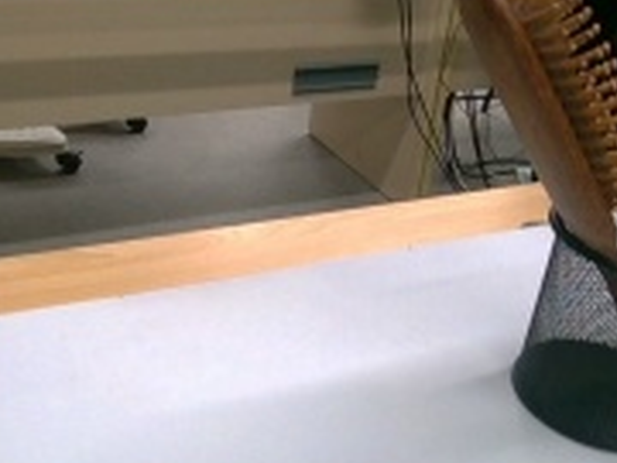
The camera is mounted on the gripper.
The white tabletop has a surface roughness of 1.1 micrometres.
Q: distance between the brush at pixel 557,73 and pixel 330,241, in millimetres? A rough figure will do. 287
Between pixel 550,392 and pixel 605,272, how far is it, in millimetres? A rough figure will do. 76
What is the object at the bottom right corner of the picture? It is a black mesh cup.
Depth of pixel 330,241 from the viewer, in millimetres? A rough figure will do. 554
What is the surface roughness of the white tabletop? The surface roughness of the white tabletop is 1.1 micrometres.
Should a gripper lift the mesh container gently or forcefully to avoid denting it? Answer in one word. Gently
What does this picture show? A wooden hairbrush stands in a black mesh cup on a white surface with a wooden edge, with a grey floor, cables and furniture behind it.
